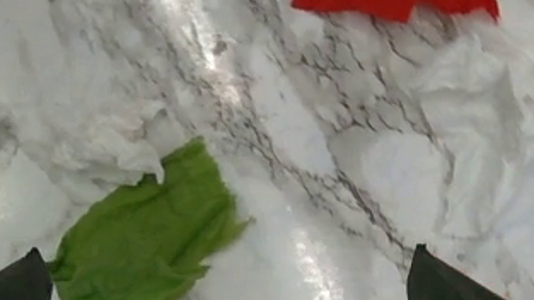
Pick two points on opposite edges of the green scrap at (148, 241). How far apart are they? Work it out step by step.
Actual span ~ 6.1 cm
Edges: (106, 198), (191, 284)
Apparent span = sqrt((191 - 106)**2 + (284 - 198)**2) = 121 px
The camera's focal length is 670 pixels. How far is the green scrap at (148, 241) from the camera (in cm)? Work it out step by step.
Distance from the camera = focal length * actual span / apparent span = 670 * 6.1 / 121 = 33.8 cm
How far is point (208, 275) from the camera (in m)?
0.34
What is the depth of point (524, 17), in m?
0.35
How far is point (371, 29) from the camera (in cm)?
34.9
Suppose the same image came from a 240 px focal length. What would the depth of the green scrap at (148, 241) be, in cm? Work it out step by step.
Distance from the camera = focal length * actual span / apparent span = 240 * 6.1 / 121 = 12.1 cm
